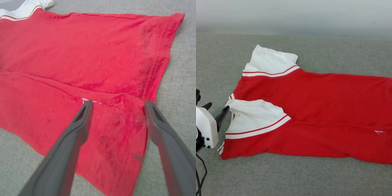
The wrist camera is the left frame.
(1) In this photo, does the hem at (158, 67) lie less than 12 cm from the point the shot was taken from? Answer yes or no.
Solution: No
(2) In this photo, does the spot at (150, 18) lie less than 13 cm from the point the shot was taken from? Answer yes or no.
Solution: No
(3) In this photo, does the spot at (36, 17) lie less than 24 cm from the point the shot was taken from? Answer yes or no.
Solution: No
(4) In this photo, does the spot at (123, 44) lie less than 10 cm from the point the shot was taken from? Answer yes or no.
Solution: No
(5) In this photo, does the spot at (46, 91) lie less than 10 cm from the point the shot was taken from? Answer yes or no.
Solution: No
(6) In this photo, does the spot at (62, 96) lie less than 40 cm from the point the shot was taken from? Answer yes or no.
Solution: Yes
